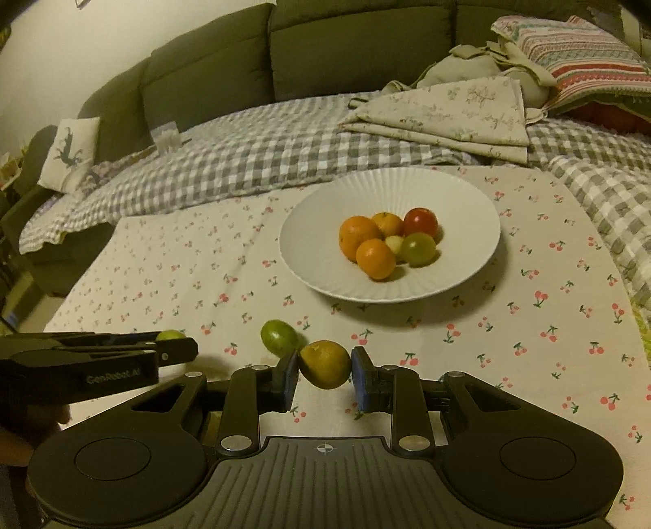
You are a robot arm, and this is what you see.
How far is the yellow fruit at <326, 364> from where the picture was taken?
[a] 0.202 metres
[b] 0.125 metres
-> b
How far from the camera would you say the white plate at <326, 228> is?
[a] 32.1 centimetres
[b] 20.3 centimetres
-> a
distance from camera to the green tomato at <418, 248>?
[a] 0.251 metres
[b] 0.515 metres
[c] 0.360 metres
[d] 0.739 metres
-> a
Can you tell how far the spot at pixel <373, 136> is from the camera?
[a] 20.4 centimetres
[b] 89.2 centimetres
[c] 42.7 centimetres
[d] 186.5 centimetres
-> c
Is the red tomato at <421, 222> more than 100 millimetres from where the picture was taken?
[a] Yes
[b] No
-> a
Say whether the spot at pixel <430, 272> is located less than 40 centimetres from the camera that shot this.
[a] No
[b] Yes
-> b
